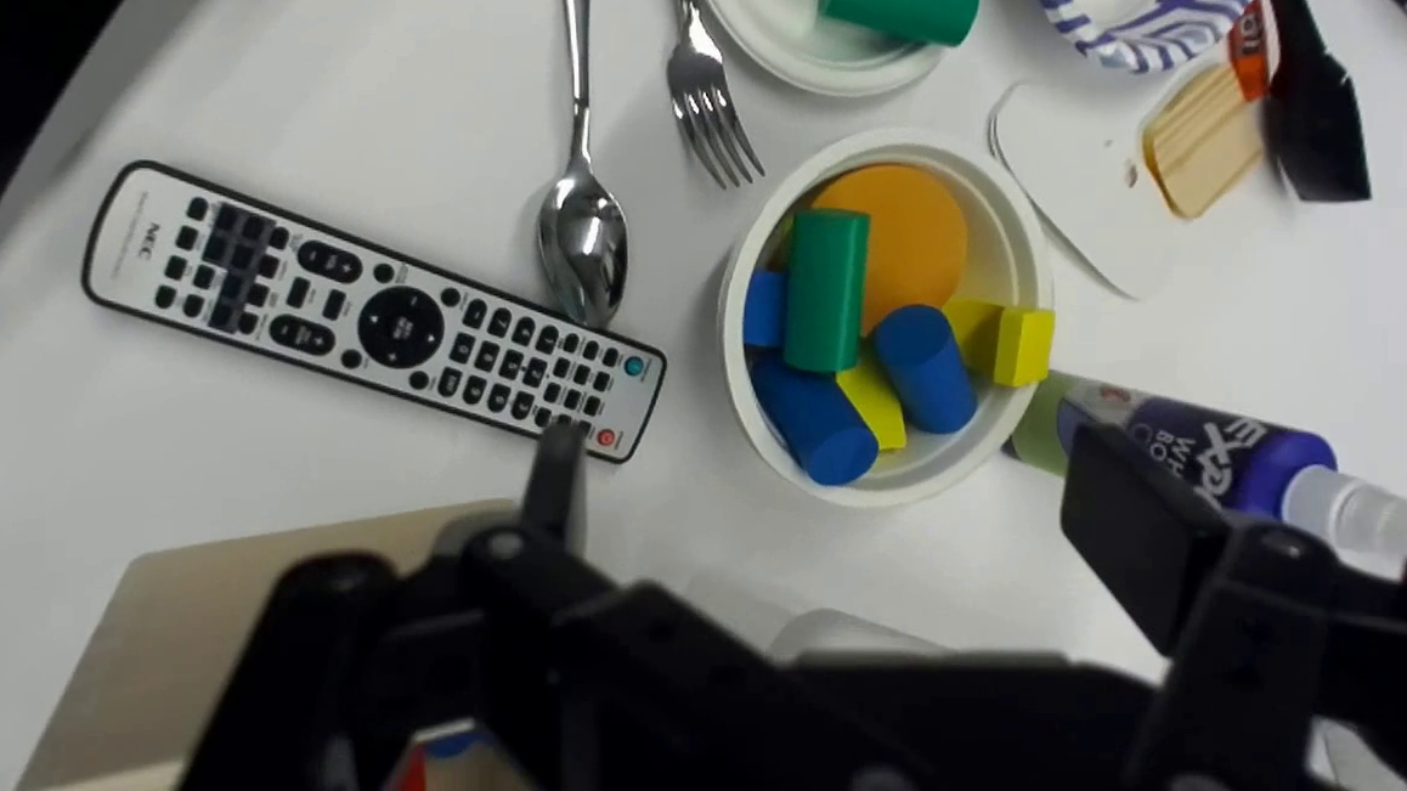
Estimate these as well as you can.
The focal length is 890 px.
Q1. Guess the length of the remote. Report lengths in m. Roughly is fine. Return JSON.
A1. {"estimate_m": 0.21}

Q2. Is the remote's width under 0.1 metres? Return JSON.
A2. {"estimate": true}

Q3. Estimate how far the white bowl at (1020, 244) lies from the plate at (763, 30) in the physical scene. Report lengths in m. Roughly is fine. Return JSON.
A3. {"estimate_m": 0.14}

